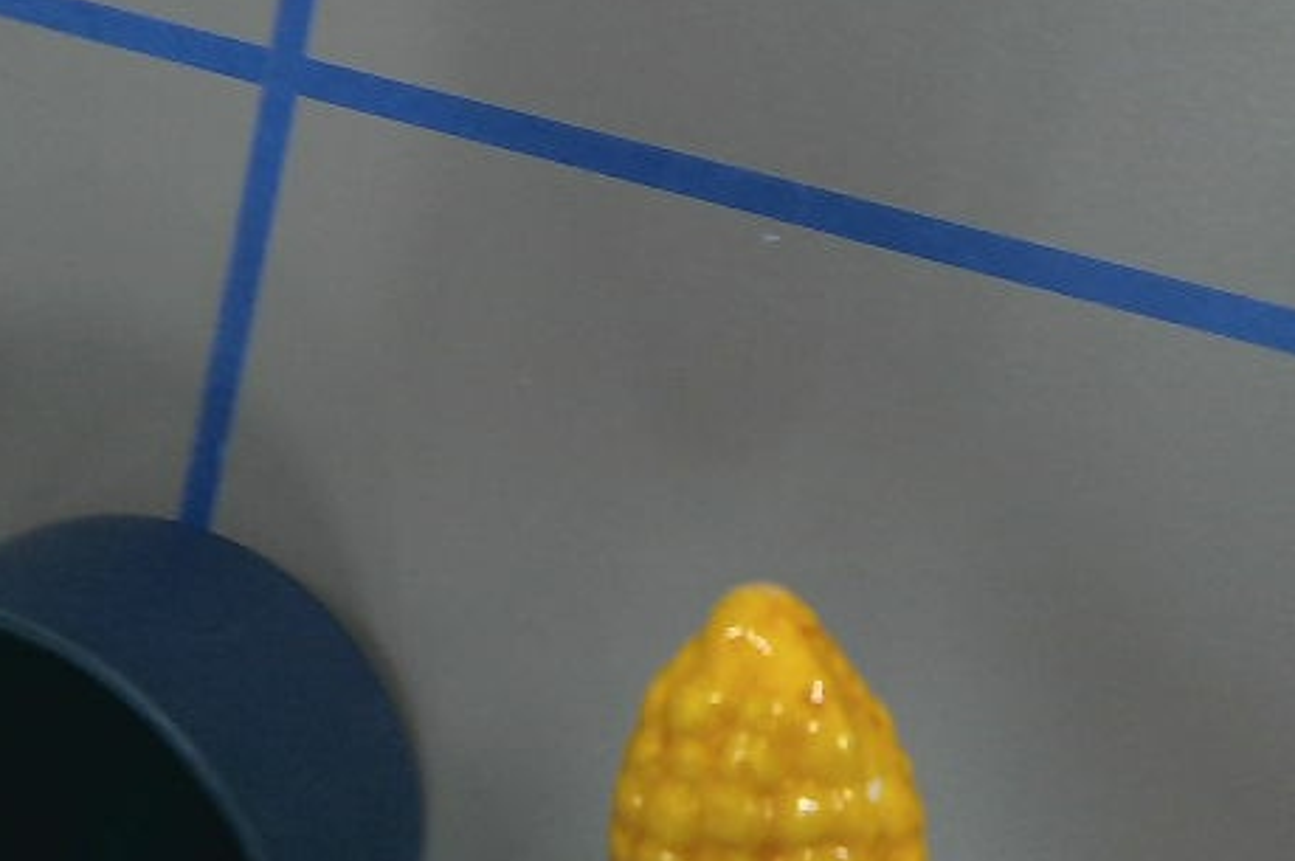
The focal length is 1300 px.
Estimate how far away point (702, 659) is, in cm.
15.7
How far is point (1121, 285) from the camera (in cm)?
30.3
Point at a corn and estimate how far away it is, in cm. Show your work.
Location: (764, 775)
Edge pixels: (626, 755), (907, 755)
Size in pixels = 907 - 626 = 281 px
Actual size ≈ 3.4 cm
Distance from the camera = focal length * actual size / size in pixels = 1300 * 3.4 / 281 = 15.7 cm
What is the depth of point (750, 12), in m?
0.317
